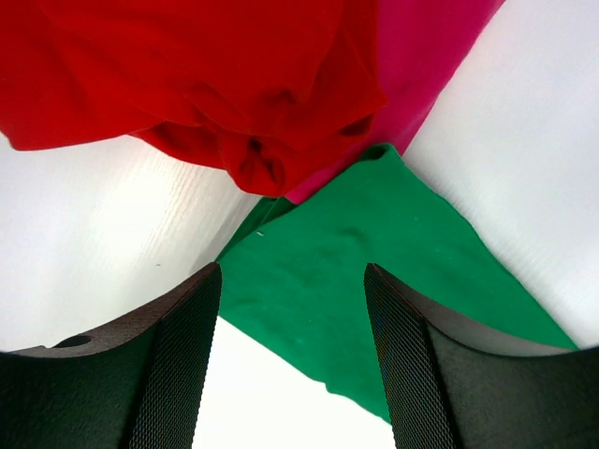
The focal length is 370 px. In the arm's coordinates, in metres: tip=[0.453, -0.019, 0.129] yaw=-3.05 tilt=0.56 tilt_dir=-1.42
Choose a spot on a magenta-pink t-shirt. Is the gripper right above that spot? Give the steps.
Magenta-pink t-shirt: at (430, 56)
Going straight down, the gripper lands at: (298, 210)
Gap right in the picture ≈ 0.067 m
Gap up in the picture ≈ 0.088 m
Picture right, in the arm's axes = (cos(yaw), sin(yaw)) = (cos(-3.05), sin(-3.05)) = (-0.996, -0.091)
Picture up, in the arm's axes = (-sin(yaw), cos(yaw)) = (0.091, -0.996)
Move = gap right · picture right + gap up · picture up = 0.067 · (-0.996, -0.091) + 0.088 · (0.091, -0.996) = (-0.059, -0.094) m
Goal = tip + move = (0.453, -0.019) + (-0.059, -0.094) = (0.394, -0.113) m
Distance to move = √((-0.059)² + (-0.094)²) = 0.111 m
Lined up (within 0.02 m)? 0.111 ≥ 0.02, so no
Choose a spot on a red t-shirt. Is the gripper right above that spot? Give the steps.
Red t-shirt: at (188, 76)
Going straight down, the gripper lands at: (298, 210)
Gap right in the picture ≈ -0.035 m
Gap up in the picture ≈ 0.074 m
Picture right, in the arm's axes = (cos(yaw), sin(yaw)) = (cos(-3.05), sin(-3.05)) = (-0.996, -0.091)
Picture up, in the arm's axes = (-sin(yaw), cos(yaw)) = (0.091, -0.996)
Move = gap right · picture right + gap up · picture up = -0.035 · (-0.996, -0.091) + 0.074 · (0.091, -0.996) = (0.042, -0.071) m
Goal = tip + move = (0.453, -0.019) + (0.042, -0.071) = (0.495, -0.090) m
Distance to move = √(0.042² + (-0.071)²) = 0.082 m
Lined up (within 0.02 m)? 0.082 ≥ 0.02, so no
